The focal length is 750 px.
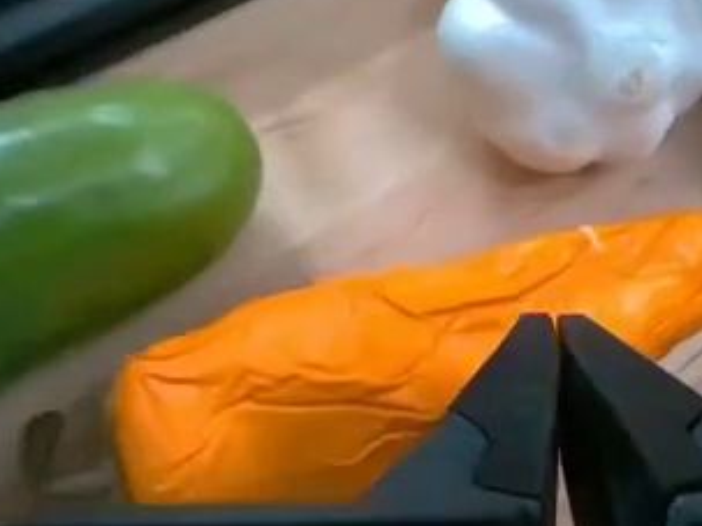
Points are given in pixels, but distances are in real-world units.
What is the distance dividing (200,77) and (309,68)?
0.074 feet

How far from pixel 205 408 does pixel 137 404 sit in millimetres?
10

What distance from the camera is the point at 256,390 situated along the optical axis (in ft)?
0.39

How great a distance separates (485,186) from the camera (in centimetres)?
15.8

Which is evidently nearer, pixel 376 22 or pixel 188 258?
pixel 188 258

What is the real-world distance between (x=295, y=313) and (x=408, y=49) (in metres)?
0.07

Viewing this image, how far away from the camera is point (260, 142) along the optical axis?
16.1cm

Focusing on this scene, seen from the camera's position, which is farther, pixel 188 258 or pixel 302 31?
pixel 302 31

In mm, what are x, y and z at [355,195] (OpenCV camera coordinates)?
(2, -14, 158)

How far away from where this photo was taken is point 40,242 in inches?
4.88

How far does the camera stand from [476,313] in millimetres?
121

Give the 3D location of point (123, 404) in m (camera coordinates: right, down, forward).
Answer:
(-0.033, 0.021, 0.122)

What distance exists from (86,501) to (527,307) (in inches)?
3.35

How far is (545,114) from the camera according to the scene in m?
0.13

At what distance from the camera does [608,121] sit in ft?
0.44

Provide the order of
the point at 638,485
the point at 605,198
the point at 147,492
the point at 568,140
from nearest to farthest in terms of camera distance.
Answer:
1. the point at 638,485
2. the point at 147,492
3. the point at 568,140
4. the point at 605,198

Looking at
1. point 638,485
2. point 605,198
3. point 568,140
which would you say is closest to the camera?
point 638,485

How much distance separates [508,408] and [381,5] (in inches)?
4.67

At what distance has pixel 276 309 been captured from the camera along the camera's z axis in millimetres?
125

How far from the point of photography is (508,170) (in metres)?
0.16

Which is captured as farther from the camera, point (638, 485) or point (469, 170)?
point (469, 170)

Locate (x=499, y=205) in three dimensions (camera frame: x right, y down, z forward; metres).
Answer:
(0.032, -0.012, 0.158)

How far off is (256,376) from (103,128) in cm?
4.8
